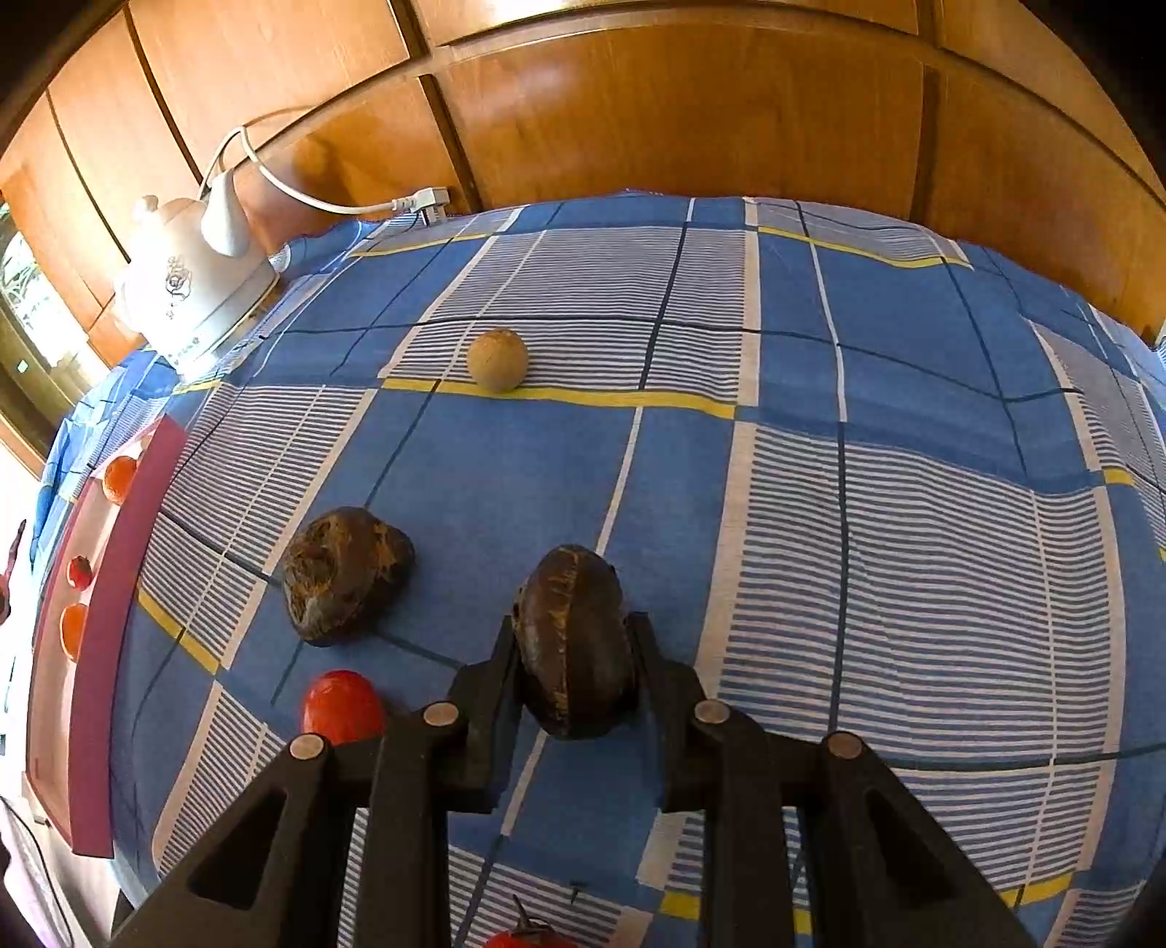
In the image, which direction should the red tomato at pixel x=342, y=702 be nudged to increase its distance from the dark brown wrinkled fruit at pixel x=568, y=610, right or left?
left
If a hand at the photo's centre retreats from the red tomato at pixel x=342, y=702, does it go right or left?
right
